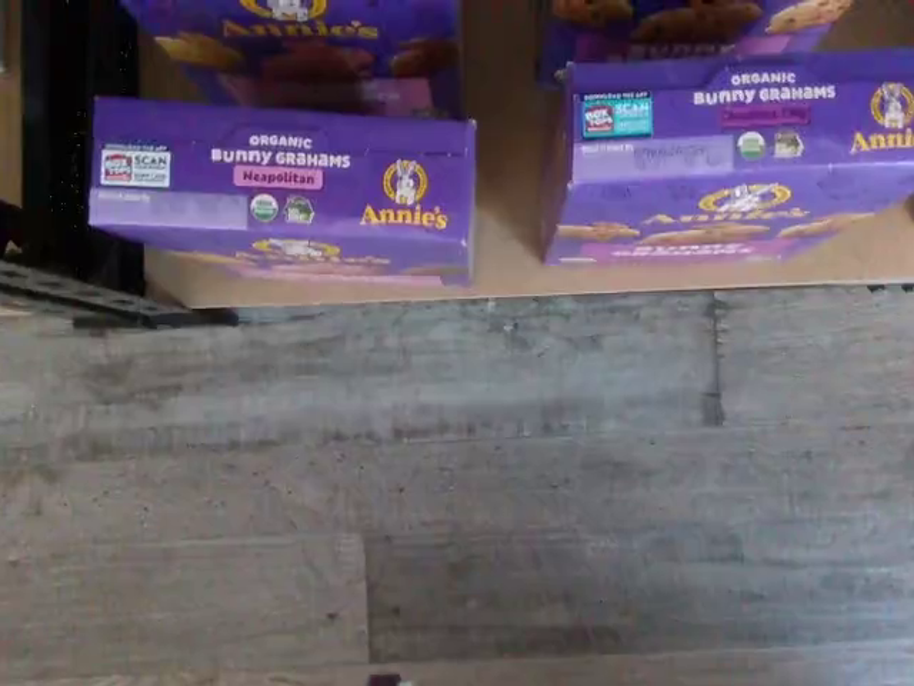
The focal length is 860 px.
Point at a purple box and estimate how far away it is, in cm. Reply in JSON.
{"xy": [287, 193], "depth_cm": 30.8}
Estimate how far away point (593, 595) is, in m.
0.563
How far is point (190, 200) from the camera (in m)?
0.309
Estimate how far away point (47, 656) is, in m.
0.575
